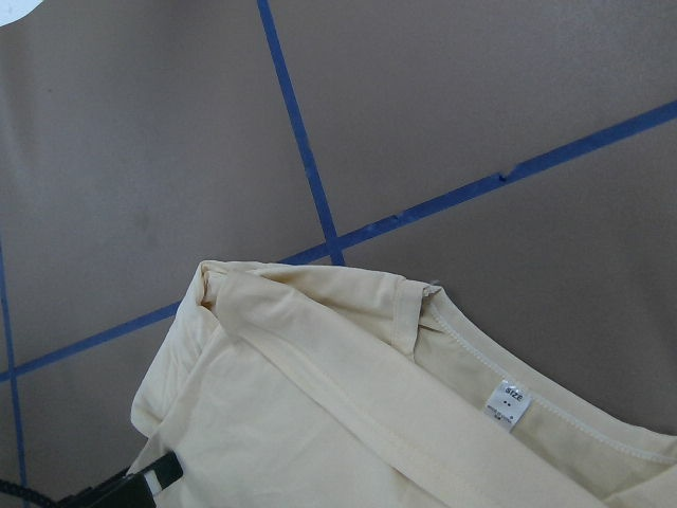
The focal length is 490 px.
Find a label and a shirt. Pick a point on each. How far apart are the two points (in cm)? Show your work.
Label: pixel (509, 401), depth ~ 29.6 cm
Shirt: pixel (302, 386), depth ~ 36.0 cm
Offset in the image plane ~ 13.1 cm
Depth offset = 36.0 - 29.6 = 6.4 cm
Straight-line distance = sqrt(offset in the image plane**2 + depth offset**2) = sqrt(13.1**2 + 6.4**2) = 14.6 cm
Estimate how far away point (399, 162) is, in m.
0.34
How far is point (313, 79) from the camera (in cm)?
38.6
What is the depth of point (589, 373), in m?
0.28
